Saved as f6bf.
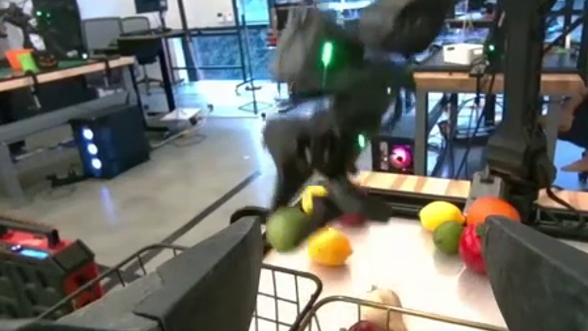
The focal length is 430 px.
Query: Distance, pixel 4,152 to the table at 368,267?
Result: Approximately 3.25 meters
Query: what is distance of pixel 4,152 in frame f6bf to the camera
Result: Approximately 3.09 meters
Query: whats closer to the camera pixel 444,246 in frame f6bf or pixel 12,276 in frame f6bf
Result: Pixel 444,246 in frame f6bf
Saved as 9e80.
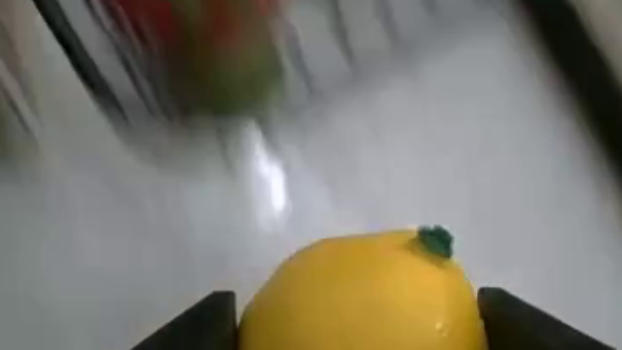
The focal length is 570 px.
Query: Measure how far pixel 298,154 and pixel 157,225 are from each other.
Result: Approximately 0.07 meters
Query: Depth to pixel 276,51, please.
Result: Approximately 0.26 meters
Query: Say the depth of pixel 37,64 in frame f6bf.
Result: Approximately 3.32 meters
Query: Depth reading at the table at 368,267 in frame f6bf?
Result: Approximately 0.62 meters
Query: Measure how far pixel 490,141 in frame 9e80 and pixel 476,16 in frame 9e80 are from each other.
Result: Approximately 0.06 meters
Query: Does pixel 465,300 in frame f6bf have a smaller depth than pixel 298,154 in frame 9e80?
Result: No
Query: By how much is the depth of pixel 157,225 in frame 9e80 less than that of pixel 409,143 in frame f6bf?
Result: 2.05 meters
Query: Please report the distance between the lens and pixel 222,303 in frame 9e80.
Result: Approximately 0.10 meters
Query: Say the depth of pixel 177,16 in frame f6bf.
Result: Approximately 4.85 meters
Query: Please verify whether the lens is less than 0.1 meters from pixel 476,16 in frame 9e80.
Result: No
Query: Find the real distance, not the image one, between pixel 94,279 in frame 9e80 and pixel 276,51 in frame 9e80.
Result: Approximately 0.13 meters
